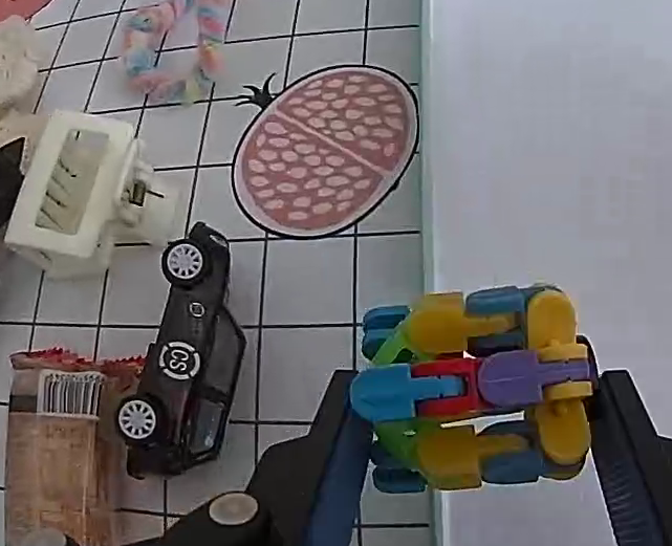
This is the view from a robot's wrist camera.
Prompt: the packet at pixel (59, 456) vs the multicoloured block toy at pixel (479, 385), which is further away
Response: packet

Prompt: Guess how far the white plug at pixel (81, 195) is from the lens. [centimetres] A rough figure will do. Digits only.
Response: 20

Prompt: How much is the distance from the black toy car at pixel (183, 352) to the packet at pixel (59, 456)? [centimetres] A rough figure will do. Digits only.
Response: 5

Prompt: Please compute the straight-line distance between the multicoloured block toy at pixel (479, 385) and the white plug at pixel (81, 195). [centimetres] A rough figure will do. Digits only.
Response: 15

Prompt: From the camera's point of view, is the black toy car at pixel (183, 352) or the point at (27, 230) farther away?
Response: point at (27, 230)

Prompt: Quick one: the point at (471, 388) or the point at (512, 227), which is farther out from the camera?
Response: point at (512, 227)

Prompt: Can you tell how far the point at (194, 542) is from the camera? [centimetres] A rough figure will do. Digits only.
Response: 8

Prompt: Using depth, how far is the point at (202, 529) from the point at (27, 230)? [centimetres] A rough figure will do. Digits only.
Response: 15

